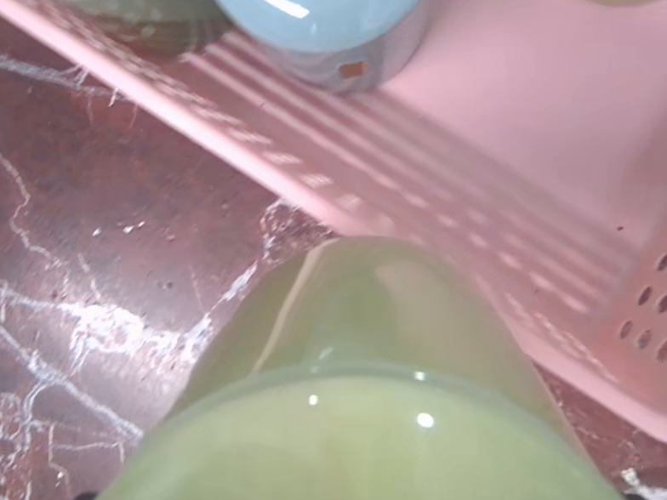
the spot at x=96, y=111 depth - 27.3 cm
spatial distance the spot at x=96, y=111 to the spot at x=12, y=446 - 15.5 cm
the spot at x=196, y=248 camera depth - 27.3 cm
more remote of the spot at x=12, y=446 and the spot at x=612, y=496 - the spot at x=12, y=446
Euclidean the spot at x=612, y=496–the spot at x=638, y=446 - 22.5 cm
